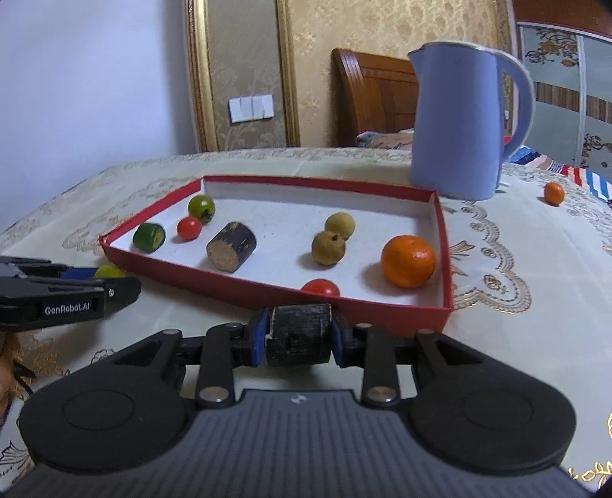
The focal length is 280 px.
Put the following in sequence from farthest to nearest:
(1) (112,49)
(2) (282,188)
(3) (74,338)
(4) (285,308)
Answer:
1. (1) (112,49)
2. (2) (282,188)
3. (3) (74,338)
4. (4) (285,308)

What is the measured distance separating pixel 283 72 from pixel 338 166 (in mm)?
734

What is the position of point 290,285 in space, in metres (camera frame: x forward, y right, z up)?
(0.226, -0.005, -0.034)

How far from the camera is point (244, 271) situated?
0.813 ft

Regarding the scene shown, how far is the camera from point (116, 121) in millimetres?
832

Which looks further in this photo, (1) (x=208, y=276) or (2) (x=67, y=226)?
(2) (x=67, y=226)

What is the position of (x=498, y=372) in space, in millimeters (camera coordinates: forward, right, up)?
(54, 52, -33)

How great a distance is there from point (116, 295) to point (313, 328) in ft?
0.528

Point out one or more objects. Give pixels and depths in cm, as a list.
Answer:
- tray [383,312]: 15.6 cm

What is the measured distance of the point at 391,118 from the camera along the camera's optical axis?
4.082ft

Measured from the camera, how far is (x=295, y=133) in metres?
1.129

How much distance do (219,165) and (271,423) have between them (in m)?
0.596

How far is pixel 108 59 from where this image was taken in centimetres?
70.8

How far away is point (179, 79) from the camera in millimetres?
891

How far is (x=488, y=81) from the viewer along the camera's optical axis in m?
0.286

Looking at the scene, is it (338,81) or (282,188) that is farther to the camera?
(338,81)

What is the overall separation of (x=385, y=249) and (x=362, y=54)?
4.222 ft

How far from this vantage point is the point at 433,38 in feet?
4.327
